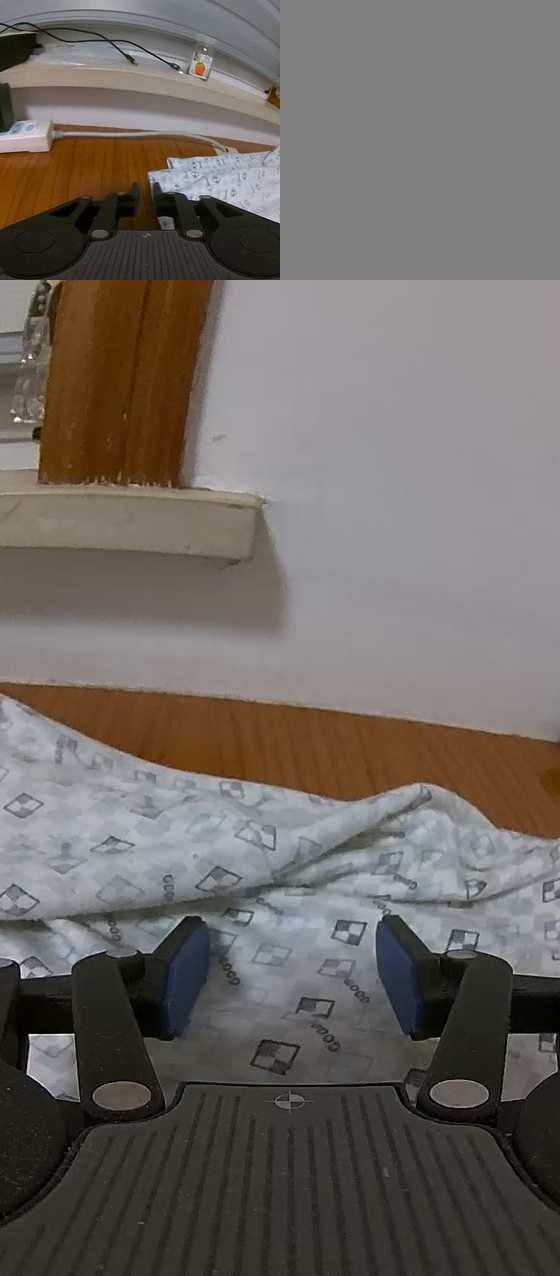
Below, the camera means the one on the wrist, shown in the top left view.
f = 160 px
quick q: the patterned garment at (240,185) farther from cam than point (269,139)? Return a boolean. false
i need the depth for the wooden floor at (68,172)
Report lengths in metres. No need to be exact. 0.19m
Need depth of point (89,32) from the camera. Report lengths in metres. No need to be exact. 0.24m
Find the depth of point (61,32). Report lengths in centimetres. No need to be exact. 23cm
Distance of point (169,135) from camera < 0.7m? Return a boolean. true
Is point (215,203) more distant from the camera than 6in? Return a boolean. false
